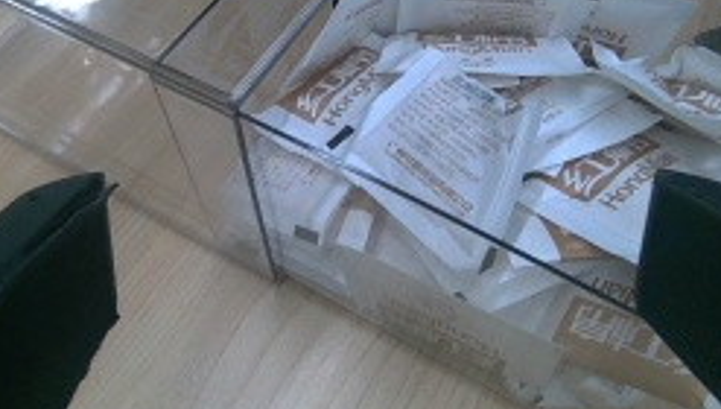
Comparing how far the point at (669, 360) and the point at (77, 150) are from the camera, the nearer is the point at (669, 360).
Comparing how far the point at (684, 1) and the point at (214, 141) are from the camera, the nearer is the point at (214, 141).
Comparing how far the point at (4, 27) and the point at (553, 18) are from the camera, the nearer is the point at (4, 27).
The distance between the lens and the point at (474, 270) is seventeen centimetres.
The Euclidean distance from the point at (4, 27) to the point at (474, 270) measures fifteen centimetres.
